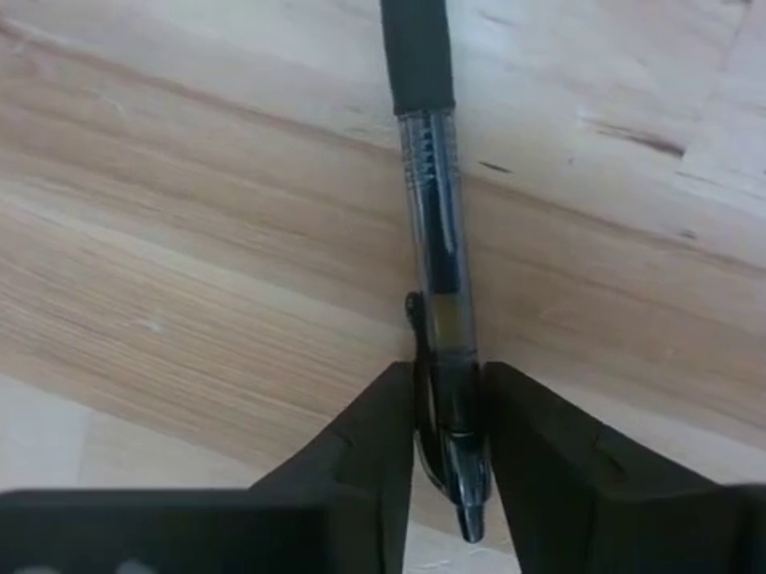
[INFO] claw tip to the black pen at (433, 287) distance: 0.027 m
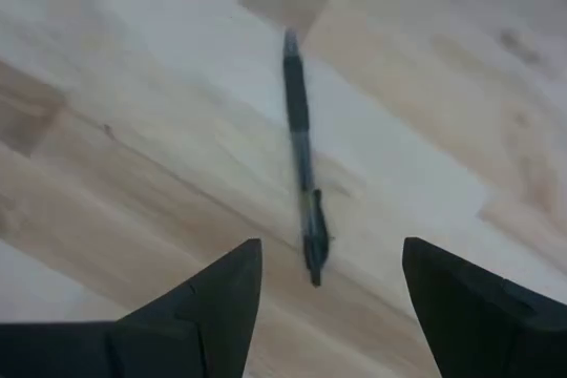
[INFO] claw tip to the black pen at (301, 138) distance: 0.103 m
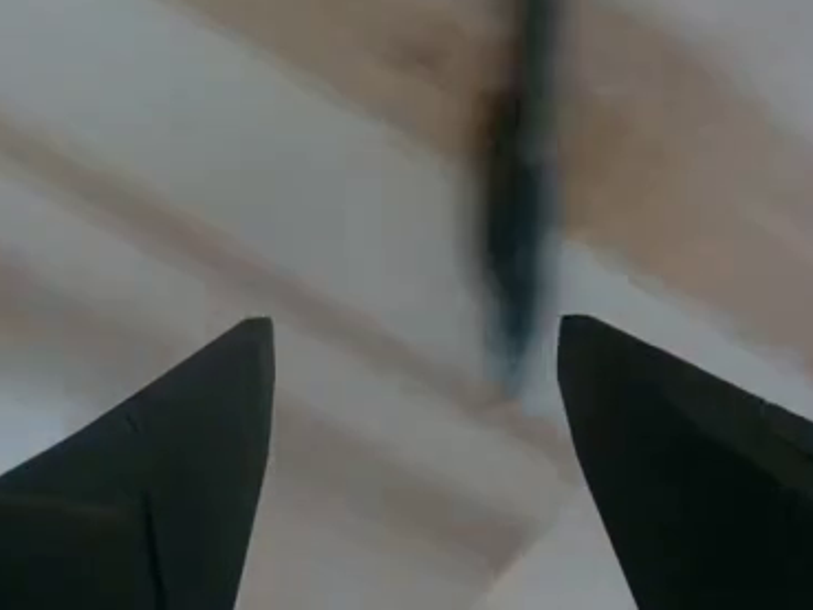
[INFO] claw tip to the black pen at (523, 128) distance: 0.047 m
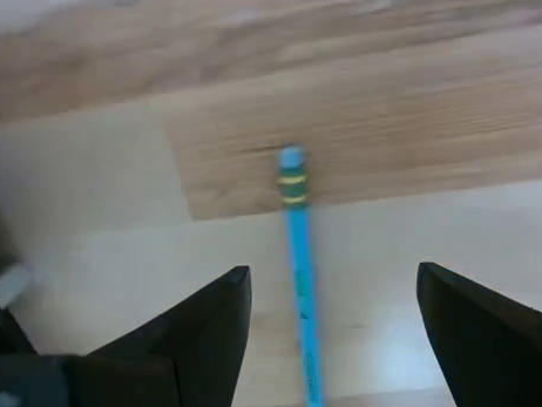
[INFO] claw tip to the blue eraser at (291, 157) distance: 0.040 m
